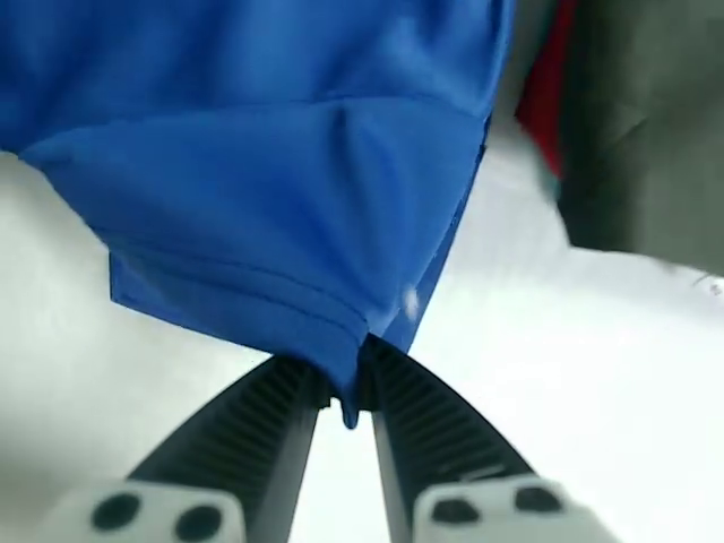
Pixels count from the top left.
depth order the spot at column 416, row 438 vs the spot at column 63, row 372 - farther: The spot at column 63, row 372.
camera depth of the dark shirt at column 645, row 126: 5.2 in.
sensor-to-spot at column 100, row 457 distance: 7.7 in.
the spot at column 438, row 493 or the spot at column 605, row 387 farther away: The spot at column 605, row 387.
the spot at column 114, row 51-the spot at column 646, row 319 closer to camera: The spot at column 114, row 51.
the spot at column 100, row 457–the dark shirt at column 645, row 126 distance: 8.4 in.
